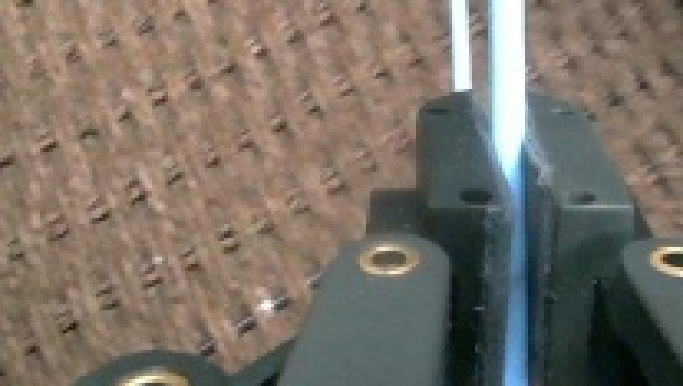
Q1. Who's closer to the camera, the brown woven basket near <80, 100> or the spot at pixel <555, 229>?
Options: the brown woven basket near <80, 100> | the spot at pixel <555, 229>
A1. the spot at pixel <555, 229>

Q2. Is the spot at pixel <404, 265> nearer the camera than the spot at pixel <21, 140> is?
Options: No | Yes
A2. Yes

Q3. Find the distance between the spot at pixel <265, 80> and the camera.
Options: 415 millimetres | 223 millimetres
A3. 223 millimetres

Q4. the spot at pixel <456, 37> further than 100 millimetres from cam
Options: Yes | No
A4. Yes

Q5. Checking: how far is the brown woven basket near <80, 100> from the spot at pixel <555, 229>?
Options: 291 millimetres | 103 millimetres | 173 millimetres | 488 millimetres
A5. 173 millimetres

